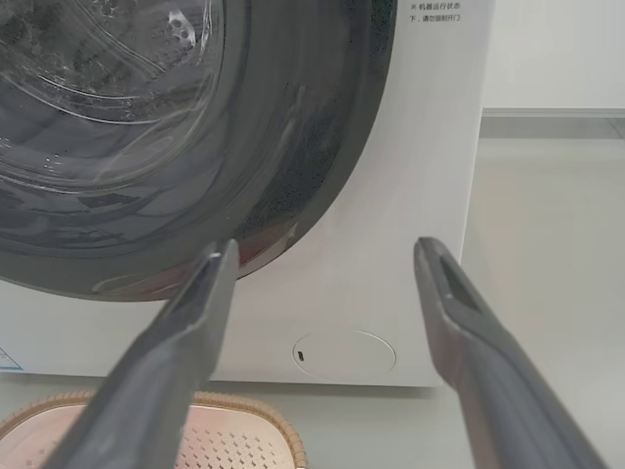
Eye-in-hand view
Q1. Looking at this photo, what's the depth of point (437, 198)? Give it in cm. Tell me briefly.
A1. In camera coordinates, point (437, 198) has a depth of 34.9 cm.

Q2. What's the z-distance of the washing machine at (430, 150) from the camera? Give it in cm. Use a full sentence.
A2. Relative to the camera, the washing machine at (430, 150) sits at a depth of 32.3 cm.

Q3. How far into the scene is point (359, 78), counting from the camera? Give it in cm. Tell me briefly.
A3. The image puts point (359, 78) at a depth of 26.7 cm.

Q4. ok so point (299, 453) and point (398, 31), which one is further away from the camera in this shot
Use a full sentence.
A4. As for point (299, 453) and point (398, 31), the farther away is point (299, 453).

